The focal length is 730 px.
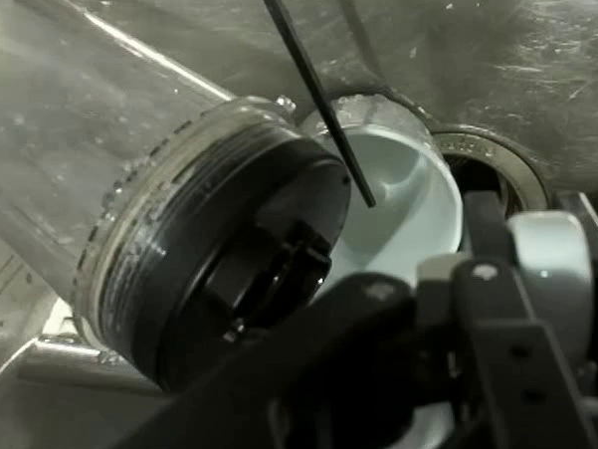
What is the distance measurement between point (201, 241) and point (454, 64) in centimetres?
18.7

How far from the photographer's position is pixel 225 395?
0.100 m

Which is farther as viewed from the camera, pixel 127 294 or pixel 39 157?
pixel 39 157

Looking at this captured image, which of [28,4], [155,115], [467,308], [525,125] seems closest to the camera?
[467,308]

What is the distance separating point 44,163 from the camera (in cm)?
24.8

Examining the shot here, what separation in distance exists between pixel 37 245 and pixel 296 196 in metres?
0.085

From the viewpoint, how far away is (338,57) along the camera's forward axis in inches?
14.01

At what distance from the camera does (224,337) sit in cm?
23.8

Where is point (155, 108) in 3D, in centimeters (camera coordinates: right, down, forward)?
(-4.6, -3.8, 24.6)

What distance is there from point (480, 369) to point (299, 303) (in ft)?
0.567

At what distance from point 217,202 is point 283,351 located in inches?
4.73

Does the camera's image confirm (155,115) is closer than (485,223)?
No

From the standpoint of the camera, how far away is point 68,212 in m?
0.240

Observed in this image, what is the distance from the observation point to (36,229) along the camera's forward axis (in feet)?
0.818

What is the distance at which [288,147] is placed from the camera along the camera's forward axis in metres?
0.240

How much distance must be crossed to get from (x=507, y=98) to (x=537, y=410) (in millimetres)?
293

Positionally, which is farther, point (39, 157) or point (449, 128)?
point (449, 128)

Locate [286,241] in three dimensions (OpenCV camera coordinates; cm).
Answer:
(-0.4, 0.5, 24.8)

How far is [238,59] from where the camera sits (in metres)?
0.362

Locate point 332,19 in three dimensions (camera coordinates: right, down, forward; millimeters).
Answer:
(16, -99, 347)

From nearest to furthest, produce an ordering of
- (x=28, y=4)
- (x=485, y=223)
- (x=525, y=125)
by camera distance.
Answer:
(x=485, y=223) → (x=28, y=4) → (x=525, y=125)

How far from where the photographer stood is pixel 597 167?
0.367 meters

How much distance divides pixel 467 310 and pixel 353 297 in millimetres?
18
